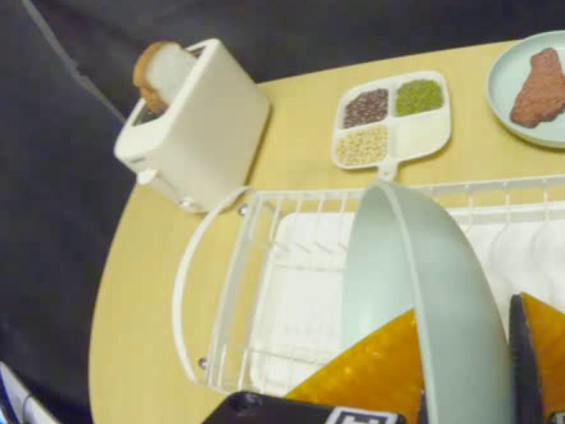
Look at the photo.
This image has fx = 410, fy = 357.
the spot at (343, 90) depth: 62 centimetres
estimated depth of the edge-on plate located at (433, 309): 10 centimetres
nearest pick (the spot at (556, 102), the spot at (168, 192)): the spot at (556, 102)
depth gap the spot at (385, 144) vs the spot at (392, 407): 40 centimetres
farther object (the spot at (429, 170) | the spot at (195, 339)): the spot at (195, 339)
